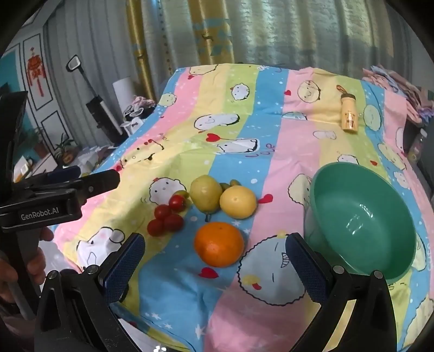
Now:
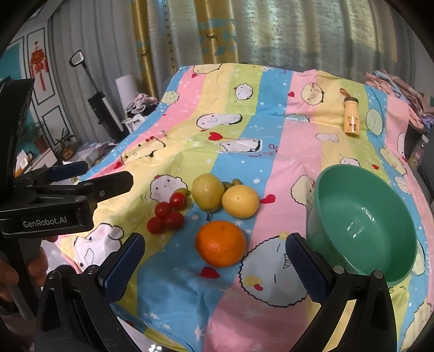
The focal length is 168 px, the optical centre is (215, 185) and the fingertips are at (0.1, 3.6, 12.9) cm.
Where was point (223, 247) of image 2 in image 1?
[221, 247]
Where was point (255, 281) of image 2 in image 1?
[253, 280]
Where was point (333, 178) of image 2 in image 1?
[330, 177]
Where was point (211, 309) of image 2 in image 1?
[211, 309]
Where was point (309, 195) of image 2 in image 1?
[307, 194]
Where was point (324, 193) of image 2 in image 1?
[321, 192]
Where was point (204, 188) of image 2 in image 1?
[202, 189]
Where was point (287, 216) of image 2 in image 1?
[284, 215]
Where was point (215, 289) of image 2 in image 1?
[214, 288]
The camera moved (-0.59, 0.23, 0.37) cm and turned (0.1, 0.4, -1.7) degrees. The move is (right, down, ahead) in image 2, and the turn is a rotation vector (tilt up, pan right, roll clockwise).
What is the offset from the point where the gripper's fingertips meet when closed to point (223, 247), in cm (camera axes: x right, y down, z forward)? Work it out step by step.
Same point in image 1: (221, 247)
Lens distortion: small
Corrected for the turn = (221, 247) rotated by (-0.1, -0.4, 1.7) degrees = (218, 247)
Disparity in x = 218 - 223 = -5 px, too small to triangulate
Depth: about 18.7 cm
Right of the camera: about 1.0 cm
Down from the camera: about 7.3 cm
From the fingertips = (right, down, depth) - fingertips = (1.0, 7.3, 18.7) - (0.1, 3.6, 12.9) = (0.9, 3.7, 5.8) cm
Between the fingers? no
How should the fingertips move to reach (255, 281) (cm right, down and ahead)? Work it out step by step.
Same point in image 1: (253, 280)
Lens distortion: too large to triangulate
Depth: about 17.7 cm
Right of the camera: about 4.9 cm
Down from the camera: about 11.7 cm
From the fingertips = (right, down, depth) - fingertips = (4.9, 11.7, 17.7) - (0.1, 3.6, 12.9) = (4.8, 8.1, 4.8) cm
Between the fingers? no
